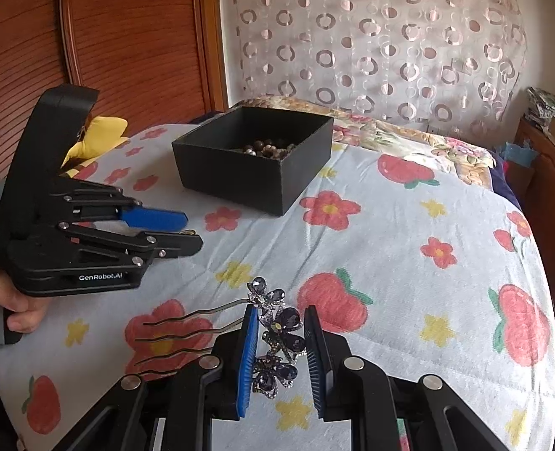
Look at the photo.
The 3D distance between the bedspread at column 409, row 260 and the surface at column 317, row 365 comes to 14.6 cm.
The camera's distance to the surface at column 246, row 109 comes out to 31.6 cm.
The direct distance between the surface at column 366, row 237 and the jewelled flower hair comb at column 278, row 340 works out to 12.8 cm.
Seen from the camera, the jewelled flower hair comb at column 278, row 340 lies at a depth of 11.4 cm.
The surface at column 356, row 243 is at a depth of 20.4 cm.
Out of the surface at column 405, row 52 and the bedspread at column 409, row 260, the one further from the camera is the surface at column 405, row 52.
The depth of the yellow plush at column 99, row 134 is 58.2 cm.
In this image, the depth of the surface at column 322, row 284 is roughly 17.6 cm.
